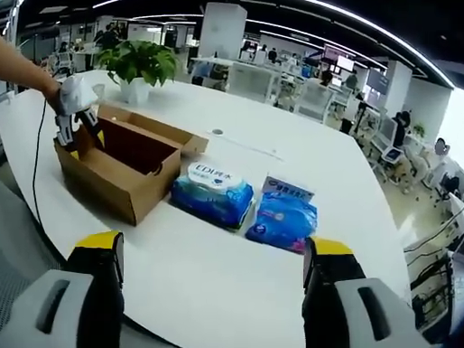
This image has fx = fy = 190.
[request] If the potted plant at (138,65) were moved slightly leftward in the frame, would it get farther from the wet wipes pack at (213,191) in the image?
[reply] Yes.
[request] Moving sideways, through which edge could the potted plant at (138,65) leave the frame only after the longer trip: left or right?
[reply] Right.
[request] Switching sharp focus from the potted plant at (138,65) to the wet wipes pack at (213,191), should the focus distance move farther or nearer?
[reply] Nearer.
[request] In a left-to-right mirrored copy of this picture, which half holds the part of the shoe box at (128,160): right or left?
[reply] Right.
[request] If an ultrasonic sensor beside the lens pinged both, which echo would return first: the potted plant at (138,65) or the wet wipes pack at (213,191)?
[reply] The wet wipes pack.
